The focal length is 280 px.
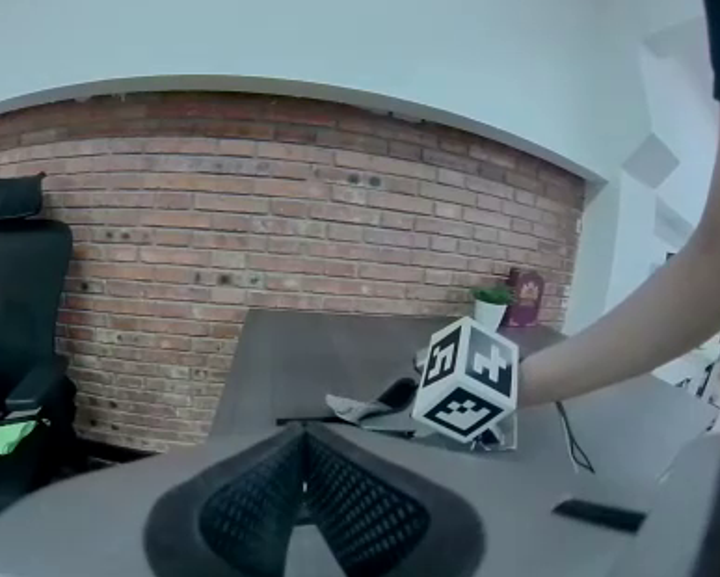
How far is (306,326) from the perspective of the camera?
0.774m

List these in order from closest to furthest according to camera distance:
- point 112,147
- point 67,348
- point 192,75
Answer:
1. point 192,75
2. point 112,147
3. point 67,348

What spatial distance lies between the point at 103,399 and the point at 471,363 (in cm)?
125.5

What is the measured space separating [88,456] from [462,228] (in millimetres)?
1845

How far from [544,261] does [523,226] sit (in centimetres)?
20.0

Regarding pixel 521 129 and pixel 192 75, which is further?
pixel 521 129

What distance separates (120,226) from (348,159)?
777mm

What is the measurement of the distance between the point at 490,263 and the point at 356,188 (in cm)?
59.2

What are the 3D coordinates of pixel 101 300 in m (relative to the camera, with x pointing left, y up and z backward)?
(0.866, -0.047, -0.703)

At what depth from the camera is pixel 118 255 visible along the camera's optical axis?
0.695 m

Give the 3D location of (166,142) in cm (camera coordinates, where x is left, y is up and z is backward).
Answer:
(57.7, 46.0, -67.0)

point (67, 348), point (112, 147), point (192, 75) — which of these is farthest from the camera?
point (67, 348)

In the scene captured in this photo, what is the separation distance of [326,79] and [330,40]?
0.413 feet

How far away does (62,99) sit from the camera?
1.552 feet

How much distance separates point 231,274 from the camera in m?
0.819

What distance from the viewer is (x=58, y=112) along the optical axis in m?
0.513

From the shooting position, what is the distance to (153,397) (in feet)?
2.707

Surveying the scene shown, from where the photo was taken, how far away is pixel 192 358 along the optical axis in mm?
837

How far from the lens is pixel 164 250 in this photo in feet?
2.428

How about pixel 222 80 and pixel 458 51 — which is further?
pixel 458 51

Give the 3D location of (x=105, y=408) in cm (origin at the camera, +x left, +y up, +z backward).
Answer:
(97.8, -49.7, -77.7)

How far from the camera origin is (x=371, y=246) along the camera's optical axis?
92.8cm
